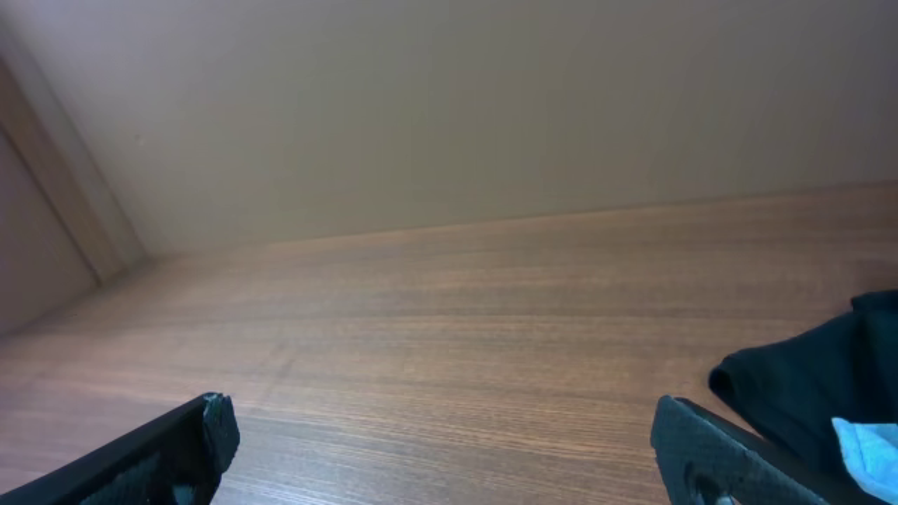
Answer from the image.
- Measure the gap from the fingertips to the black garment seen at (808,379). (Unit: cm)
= 29.7
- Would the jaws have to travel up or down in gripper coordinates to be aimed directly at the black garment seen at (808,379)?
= down
